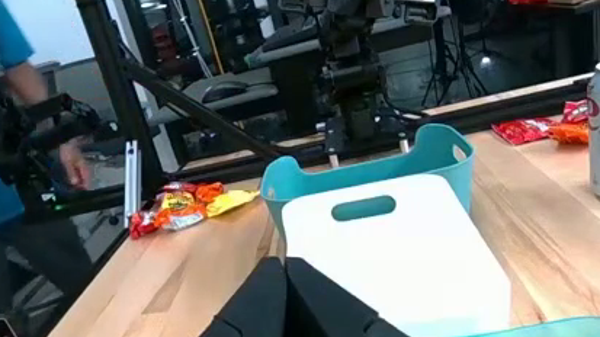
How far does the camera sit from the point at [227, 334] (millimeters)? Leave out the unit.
66

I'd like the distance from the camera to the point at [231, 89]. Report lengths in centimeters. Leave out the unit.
124.7

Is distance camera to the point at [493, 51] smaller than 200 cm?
No.

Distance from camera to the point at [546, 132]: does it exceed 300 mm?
Yes.

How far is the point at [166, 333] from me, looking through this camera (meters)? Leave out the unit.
0.416

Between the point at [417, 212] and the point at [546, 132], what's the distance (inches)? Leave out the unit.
14.1

